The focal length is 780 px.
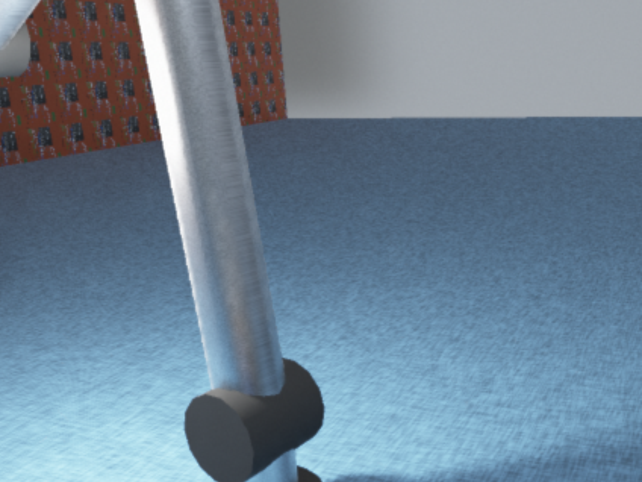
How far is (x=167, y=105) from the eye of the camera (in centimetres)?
62.9

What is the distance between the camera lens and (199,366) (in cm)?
111.5

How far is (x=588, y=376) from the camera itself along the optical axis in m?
0.948

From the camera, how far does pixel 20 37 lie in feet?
2.963

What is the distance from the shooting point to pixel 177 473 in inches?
32.67

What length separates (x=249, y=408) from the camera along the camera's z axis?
646 mm

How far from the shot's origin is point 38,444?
930 millimetres
